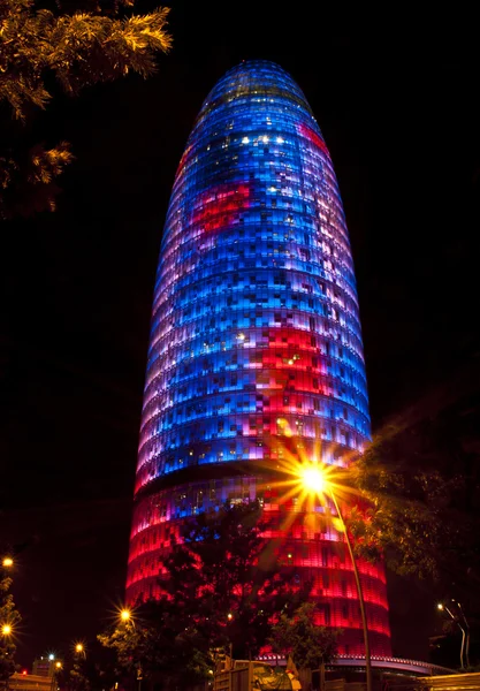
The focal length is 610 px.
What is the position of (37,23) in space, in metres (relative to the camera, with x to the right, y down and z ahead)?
(-2.47, -3.92, 7.47)

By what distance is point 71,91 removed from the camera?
8148 mm

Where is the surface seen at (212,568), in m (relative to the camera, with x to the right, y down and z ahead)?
(-1.81, 14.63, 40.28)

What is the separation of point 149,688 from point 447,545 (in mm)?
35878

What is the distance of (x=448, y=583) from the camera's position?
24250mm

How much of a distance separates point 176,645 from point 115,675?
915 inches

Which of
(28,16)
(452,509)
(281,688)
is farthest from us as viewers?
(452,509)

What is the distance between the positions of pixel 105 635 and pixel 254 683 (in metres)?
42.7

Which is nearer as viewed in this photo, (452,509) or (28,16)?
(28,16)

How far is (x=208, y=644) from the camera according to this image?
36312mm

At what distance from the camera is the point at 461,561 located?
22.8 meters

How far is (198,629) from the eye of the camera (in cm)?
3684

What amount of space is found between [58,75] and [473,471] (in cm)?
2004

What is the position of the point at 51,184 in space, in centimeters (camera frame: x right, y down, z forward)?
(-264, -224, 857)

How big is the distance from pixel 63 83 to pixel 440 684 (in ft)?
75.6

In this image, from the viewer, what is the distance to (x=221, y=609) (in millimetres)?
37969

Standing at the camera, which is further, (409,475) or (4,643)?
(4,643)

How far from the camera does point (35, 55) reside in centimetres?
764

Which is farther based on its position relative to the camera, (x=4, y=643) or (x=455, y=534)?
(x=4, y=643)

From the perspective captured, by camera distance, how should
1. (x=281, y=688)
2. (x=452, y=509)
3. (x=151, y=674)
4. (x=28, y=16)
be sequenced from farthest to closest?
1. (x=151, y=674)
2. (x=452, y=509)
3. (x=281, y=688)
4. (x=28, y=16)

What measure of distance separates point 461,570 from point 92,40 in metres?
22.1

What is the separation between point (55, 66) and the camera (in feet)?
25.5

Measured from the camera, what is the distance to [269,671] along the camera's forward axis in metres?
18.3
